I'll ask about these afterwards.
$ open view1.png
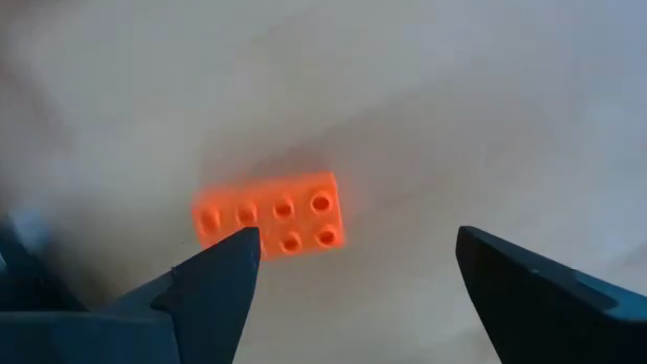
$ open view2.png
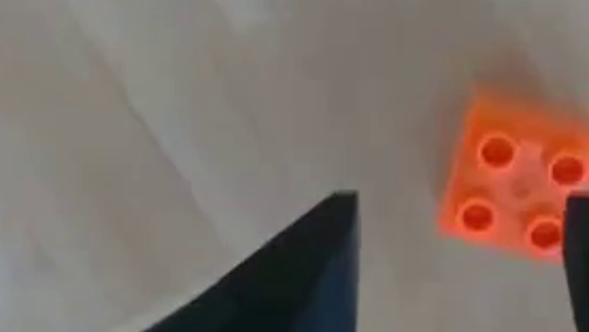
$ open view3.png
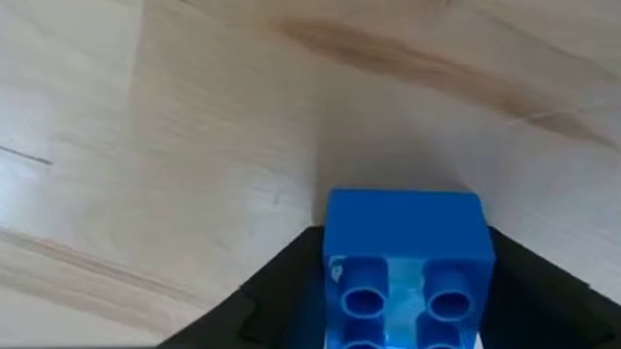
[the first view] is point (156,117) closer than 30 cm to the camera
Yes.
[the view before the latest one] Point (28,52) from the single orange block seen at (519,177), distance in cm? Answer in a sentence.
As the crow flies, point (28,52) to the single orange block seen at (519,177) is 13.3 cm.
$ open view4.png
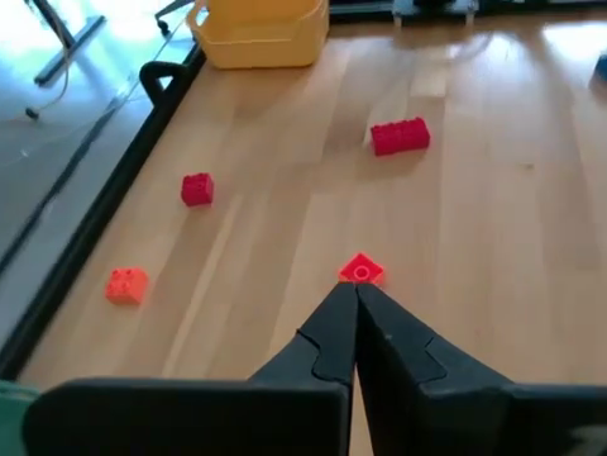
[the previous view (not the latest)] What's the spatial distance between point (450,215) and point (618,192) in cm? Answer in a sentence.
The real-world distance between point (450,215) and point (618,192) is approximately 3.5 cm.
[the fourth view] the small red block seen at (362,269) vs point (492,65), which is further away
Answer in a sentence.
In terms of distance to the camera, between the small red block seen at (362,269) and point (492,65) the larger belongs to point (492,65).
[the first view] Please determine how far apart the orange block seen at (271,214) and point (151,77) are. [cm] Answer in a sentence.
Going straight from the orange block seen at (271,214) to point (151,77) covers 8.0 cm.
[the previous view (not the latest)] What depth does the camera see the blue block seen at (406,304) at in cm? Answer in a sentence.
The depth of the blue block seen at (406,304) is 8.8 cm.
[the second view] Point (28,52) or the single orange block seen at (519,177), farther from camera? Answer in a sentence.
Comparing the single orange block seen at (519,177) and point (28,52), the more distant object is point (28,52).
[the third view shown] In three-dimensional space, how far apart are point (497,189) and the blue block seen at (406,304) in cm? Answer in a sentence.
In the real scene, point (497,189) and the blue block seen at (406,304) are separated by 3.0 cm, point to point.
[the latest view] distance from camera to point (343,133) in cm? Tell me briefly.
Point (343,133) has a depth from the camera of 52.3 cm.
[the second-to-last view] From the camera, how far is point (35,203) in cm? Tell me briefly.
Looking through the camera, point (35,203) is about 10.9 cm away.
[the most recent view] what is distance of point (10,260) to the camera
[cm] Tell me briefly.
Point (10,260) lies at roughly 178.8 cm from the camera.
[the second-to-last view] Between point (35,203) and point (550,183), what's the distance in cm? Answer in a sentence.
Taking depth into account, point (35,203) and point (550,183) are 10.9 cm apart.
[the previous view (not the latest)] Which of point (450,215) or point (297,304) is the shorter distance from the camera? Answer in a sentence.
When point (450,215) and point (297,304) are compared by distance to the camera, the closer is point (297,304).
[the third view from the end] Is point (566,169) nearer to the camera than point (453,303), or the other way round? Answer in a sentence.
Out of point (453,303) and point (566,169), closest to the camera is point (566,169).
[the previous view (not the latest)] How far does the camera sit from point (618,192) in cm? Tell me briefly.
The distance from the camera to point (618,192) is 9.0 cm.
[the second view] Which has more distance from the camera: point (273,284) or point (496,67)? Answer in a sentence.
Comparing point (496,67) with point (273,284), the object at greater depth is point (496,67).
